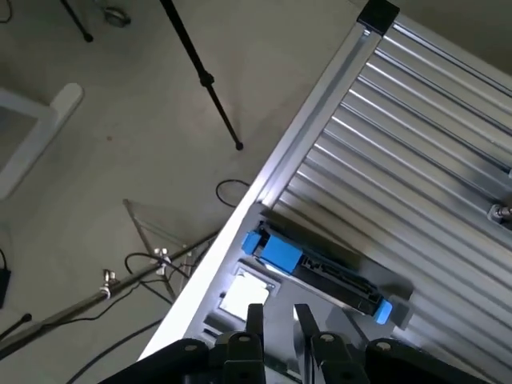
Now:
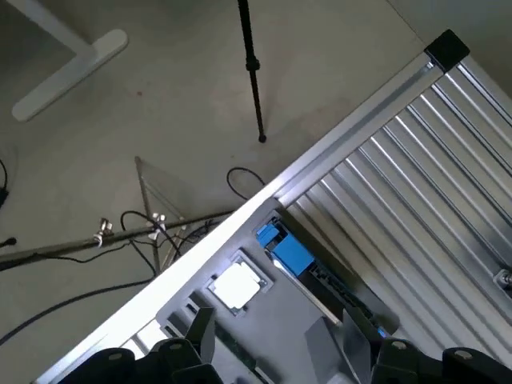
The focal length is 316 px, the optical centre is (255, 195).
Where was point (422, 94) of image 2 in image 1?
[367, 62]
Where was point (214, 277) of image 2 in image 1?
[222, 295]
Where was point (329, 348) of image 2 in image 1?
[349, 331]
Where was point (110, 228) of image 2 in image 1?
[113, 277]
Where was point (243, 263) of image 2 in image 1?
[246, 273]
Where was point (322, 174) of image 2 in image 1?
[296, 165]
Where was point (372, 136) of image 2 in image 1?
[333, 115]
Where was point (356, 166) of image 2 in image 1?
[326, 148]
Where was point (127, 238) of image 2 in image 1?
[136, 280]
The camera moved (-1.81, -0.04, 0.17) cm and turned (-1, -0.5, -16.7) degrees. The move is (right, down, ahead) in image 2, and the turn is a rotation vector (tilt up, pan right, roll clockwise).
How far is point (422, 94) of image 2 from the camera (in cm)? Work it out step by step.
Same point in image 1: (367, 62)
Lens distortion: small
Without the rotation = (367, 62) rotated by (1, 0.5, 16.7) degrees = (406, 94)
Shift in x = 406 - 422 = -16 px
Pixels from centre = 406 - 255 = 151 px
Depth = (focal length · move right - pixels from centre · move ahead) / shift = (316 · (-1.81) - 151 · 0.17) / (-16) = (-571.96 - 25.67) / (-16) = -597.63 / (-16) = 37.4 cm
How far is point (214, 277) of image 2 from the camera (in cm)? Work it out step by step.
Same point in image 1: (222, 295)
Lens distortion: small
Without the rotation = (222, 295) rotated by (1, 0.5, 16.7) degrees = (199, 276)
Shift in x = 199 - 214 = -15 px
Pixels from centre = 199 - 255 = -56 px
Depth = (focal length · move right - pixels from centre · move ahead) / shift = (316 · (-1.81) - (-56) · 0.17) / (-15) = (-571.96 - (-9.52)) / (-15) = -562.44 / (-15) = 37.5 cm
